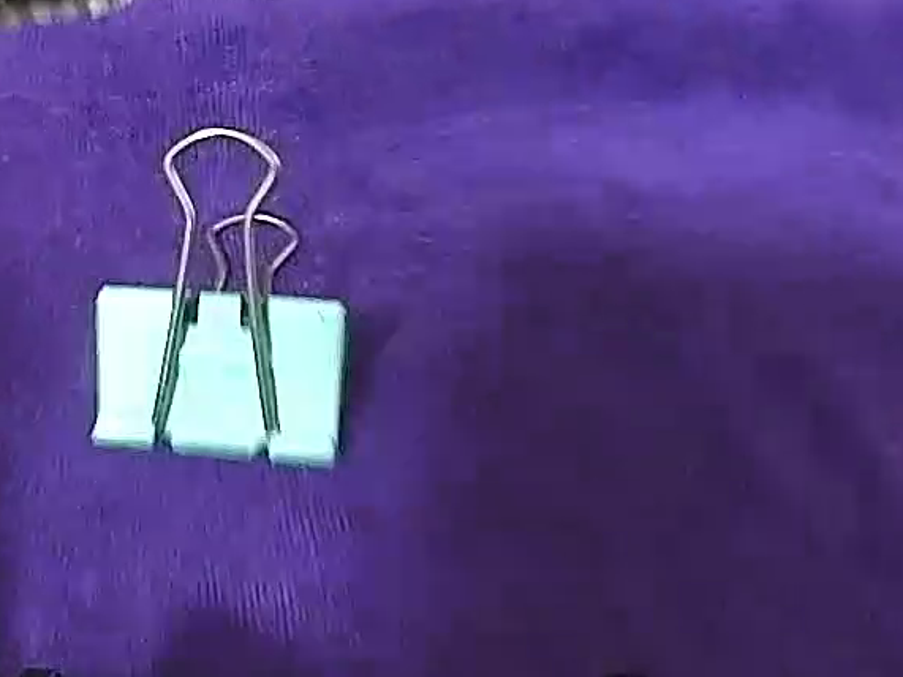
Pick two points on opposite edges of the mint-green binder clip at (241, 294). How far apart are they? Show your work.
Actual size ≈ 3.8 cm
Opposite edges: (107, 285), (337, 302)
Apparent size = √((337 − 107)² + (302 − 285)²) = 231 px
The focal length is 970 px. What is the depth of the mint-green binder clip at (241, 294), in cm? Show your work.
Distance = focal length × actual size ÷ apparent size = 970 × 3.8 ÷ 231 = 16.0 cm
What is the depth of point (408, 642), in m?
0.15
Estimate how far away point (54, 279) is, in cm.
17.6
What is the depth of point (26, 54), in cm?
16.7
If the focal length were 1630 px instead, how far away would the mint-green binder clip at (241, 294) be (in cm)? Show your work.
Distance = focal length × actual size ÷ apparent size = 1630 × 3.8 ÷ 231 = 26.8 cm
